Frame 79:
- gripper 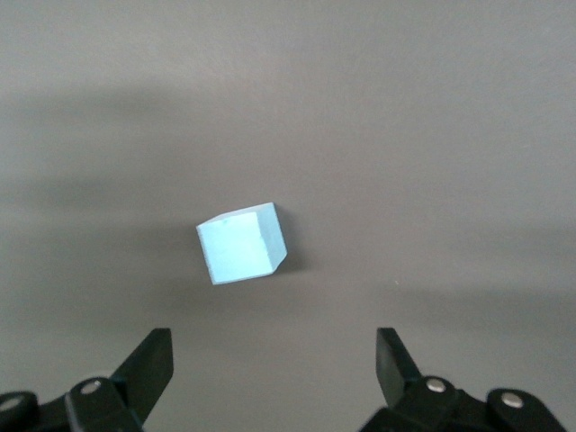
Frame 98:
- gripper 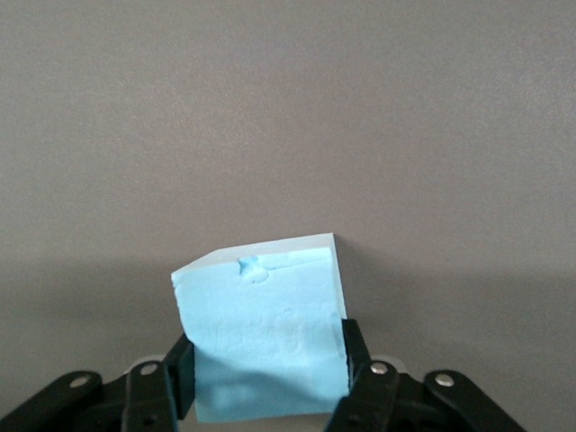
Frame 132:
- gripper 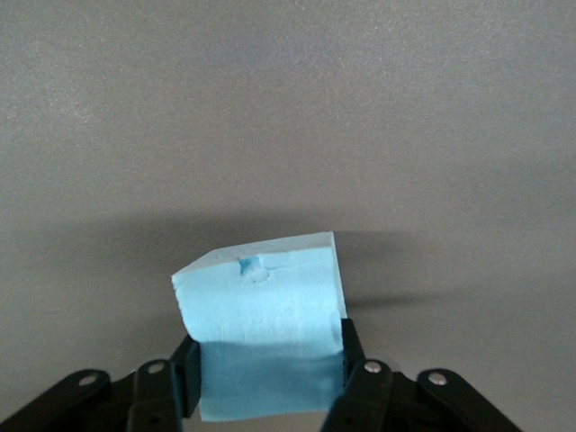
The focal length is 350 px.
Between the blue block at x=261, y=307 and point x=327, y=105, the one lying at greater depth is point x=327, y=105.
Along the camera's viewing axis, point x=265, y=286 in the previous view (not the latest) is 12.7 cm out.
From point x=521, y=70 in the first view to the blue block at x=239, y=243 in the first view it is 27.9 cm.
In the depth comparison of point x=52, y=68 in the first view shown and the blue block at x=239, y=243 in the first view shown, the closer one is the blue block at x=239, y=243 in the first view shown.
